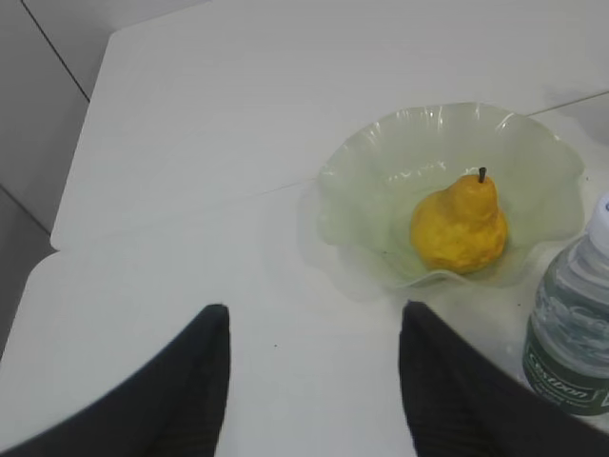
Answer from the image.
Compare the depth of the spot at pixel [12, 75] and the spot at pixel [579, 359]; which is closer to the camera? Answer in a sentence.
The spot at pixel [579, 359] sits closer.

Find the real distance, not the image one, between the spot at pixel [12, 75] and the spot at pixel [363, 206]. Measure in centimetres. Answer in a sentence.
The distance is about 86.5 cm.

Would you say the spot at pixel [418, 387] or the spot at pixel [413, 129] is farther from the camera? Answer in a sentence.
It would be the spot at pixel [413, 129].

